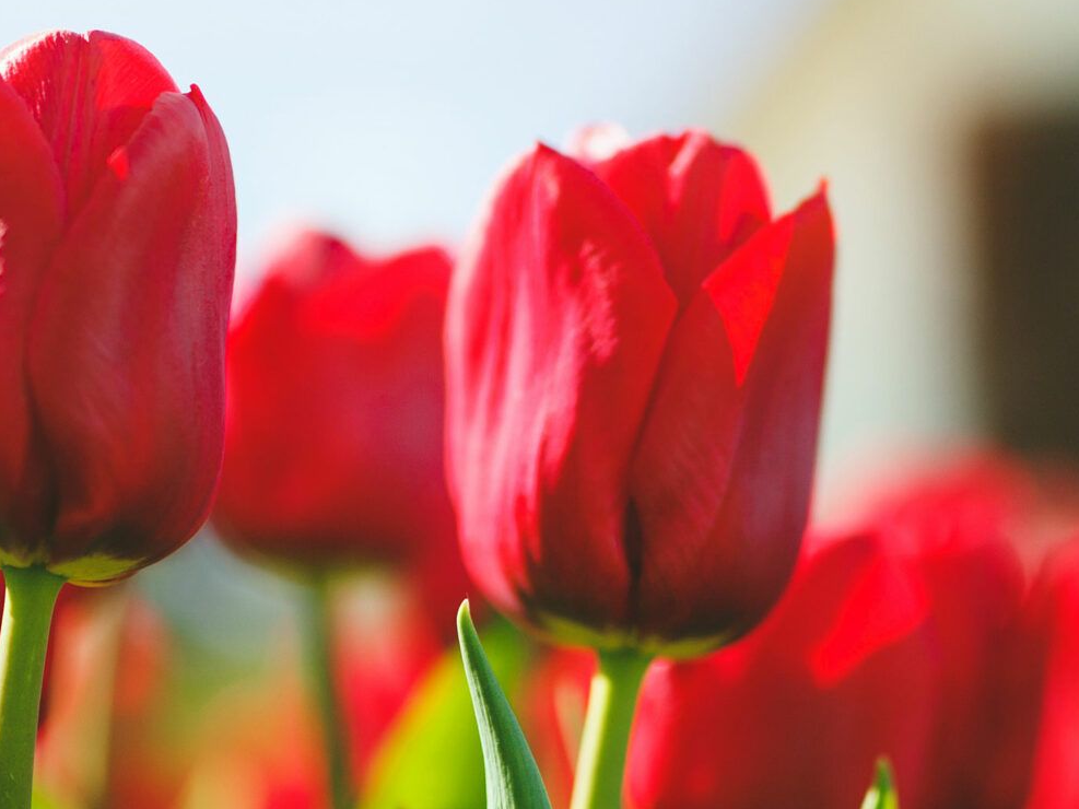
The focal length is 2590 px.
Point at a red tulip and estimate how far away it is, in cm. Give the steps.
Pixel: (43, 303)
Edge pixels: (37, 39), (48, 565)
Span in pixels = sqrt((48 - 37)**2 + (565 - 39)**2) = 526 px
Actual span ~ 6.1 cm
Depth = focal length * actual span / span in pixels = 2590 * 6.1 / 526 = 30.0 cm
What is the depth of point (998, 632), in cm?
43.5
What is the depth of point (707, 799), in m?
0.38
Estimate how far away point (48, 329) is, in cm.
29.9
